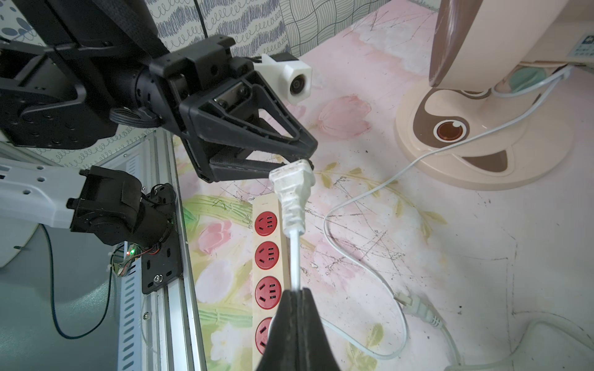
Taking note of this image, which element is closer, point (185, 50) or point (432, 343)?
point (185, 50)

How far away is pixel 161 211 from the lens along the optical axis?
16.40 inches

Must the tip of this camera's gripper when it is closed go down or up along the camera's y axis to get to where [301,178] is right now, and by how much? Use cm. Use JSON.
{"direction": "up", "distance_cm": 5.2}

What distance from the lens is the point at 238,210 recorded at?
1.264ft

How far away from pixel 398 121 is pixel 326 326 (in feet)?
1.038

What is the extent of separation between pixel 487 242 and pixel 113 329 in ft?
1.854

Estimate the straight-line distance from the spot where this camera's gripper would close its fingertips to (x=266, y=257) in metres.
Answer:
0.212

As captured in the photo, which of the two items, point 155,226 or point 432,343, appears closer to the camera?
point 432,343

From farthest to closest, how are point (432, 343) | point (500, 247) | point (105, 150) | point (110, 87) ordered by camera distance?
1. point (105, 150)
2. point (500, 247)
3. point (432, 343)
4. point (110, 87)

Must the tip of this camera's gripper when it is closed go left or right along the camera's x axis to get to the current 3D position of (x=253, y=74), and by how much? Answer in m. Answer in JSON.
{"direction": "left", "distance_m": 0.033}

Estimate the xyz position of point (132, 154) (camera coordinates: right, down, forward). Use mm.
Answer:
(-431, -67, 554)

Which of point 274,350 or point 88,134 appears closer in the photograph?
point 274,350

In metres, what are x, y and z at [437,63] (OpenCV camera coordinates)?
(0.141, -0.108, 0.205)

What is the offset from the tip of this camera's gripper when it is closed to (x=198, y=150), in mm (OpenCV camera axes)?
(-73, -72, 63)

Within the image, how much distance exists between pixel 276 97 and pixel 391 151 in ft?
0.878

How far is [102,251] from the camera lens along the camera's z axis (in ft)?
1.378

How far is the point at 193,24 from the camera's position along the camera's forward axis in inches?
18.00

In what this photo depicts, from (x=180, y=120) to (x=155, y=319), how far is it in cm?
33.1

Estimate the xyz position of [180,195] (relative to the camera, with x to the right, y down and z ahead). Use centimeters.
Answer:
(-24.2, 2.8, 44.2)

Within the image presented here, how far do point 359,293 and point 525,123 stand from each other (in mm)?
320

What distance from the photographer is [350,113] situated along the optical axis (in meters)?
0.419

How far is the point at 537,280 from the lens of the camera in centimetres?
23.3

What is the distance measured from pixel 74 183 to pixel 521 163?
59.8 cm

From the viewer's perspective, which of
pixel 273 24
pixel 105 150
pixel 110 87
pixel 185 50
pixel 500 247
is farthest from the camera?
pixel 105 150

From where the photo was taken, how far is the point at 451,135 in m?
0.309

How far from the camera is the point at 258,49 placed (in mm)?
549

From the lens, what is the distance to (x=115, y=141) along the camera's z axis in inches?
22.05
